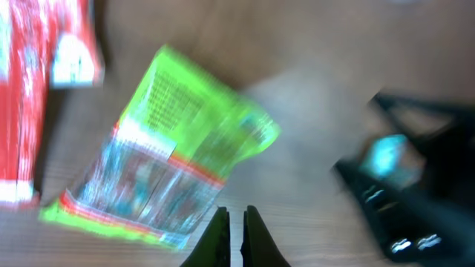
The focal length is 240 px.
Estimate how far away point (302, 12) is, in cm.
25.7
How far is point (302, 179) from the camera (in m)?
0.36
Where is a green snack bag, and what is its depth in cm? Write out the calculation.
Location: (190, 128)
Edges: (113, 237), (224, 85)
Size in the image = √((224 - 113)² + (237 - 85)²) = 188 px
Actual size ≈ 18.9 cm
Distance from the camera = focal length · actual size / size in the image = 240 · 18.9 / 188 = 24.1 cm
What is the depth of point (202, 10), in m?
0.21
